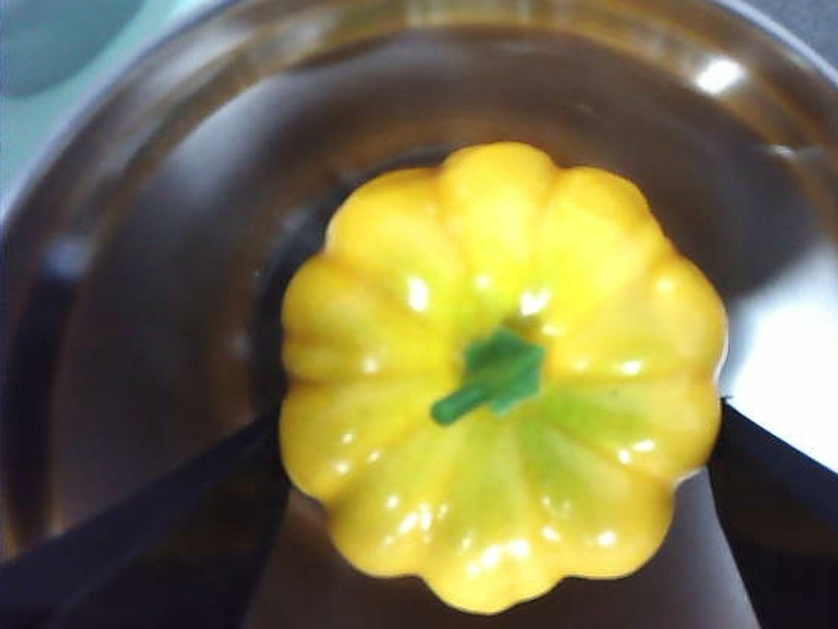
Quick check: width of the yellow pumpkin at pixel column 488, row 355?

about 64 mm

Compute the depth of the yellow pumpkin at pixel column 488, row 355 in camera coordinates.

about 95 mm

